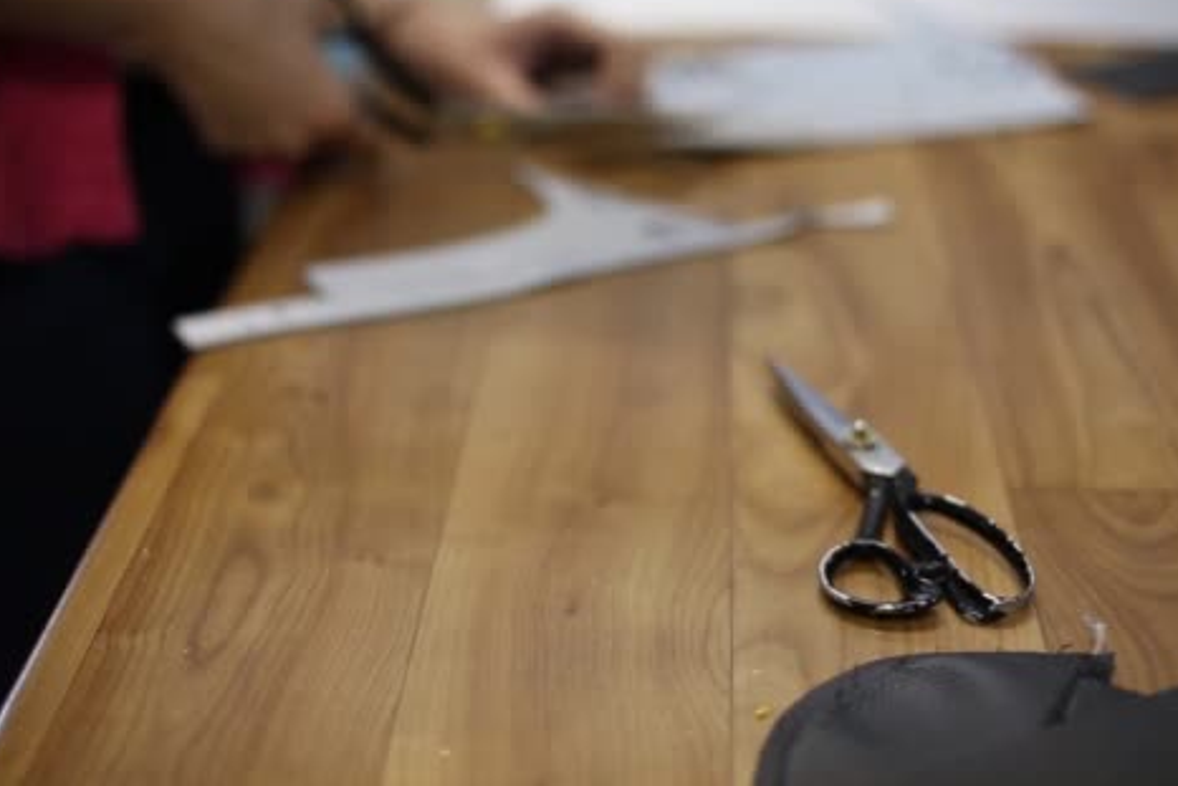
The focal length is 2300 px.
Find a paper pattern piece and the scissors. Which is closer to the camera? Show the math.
Paper pattern piece: pixel (514, 259), depth: about 147.9 cm
Scissors: pixel (473, 120), depth: about 167.2 cm
Compare the depths: 147.9 < 167.2
Closer: paper pattern piece
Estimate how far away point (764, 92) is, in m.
1.73
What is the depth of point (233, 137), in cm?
154.6
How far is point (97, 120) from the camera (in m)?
1.50
